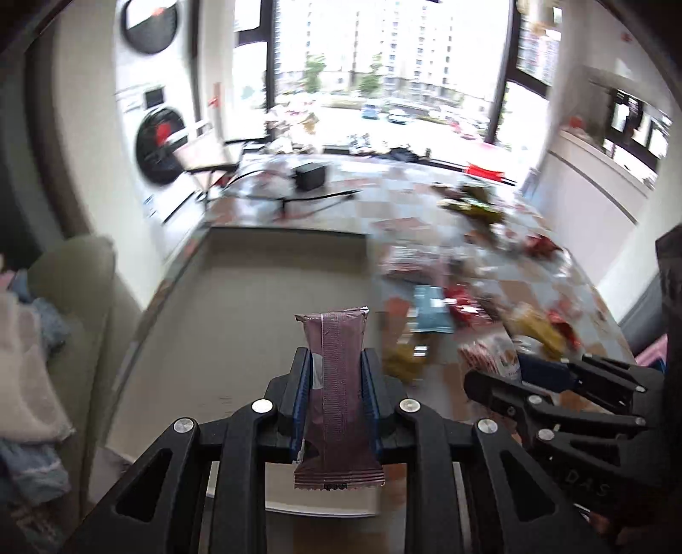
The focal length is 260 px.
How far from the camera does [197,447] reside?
0.199 ft

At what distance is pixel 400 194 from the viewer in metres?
0.486

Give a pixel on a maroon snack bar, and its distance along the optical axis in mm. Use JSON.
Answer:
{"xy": [337, 384], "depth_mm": 110}

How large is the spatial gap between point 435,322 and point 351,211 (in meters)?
0.256

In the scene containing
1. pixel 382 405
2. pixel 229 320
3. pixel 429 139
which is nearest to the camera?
pixel 382 405

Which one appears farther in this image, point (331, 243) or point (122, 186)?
point (122, 186)

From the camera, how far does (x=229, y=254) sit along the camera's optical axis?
324 mm

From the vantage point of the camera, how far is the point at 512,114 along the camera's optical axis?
1.396 m

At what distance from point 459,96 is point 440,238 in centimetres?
204.0

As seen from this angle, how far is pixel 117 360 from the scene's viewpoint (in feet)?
1.460

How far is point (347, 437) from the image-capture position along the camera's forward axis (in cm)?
9.6

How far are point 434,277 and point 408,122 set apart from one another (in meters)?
2.052

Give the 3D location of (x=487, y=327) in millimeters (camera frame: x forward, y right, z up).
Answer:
(153, 102, -24)

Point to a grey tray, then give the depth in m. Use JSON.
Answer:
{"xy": [264, 298], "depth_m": 0.279}

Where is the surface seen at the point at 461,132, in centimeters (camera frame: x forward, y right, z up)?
(171.7, 106.6, 133.8)

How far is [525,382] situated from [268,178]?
1.816 ft

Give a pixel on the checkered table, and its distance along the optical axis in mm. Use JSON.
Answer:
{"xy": [405, 183], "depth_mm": 527}

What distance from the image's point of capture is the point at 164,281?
250mm

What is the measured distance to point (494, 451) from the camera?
53 mm

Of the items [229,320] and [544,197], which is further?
[544,197]
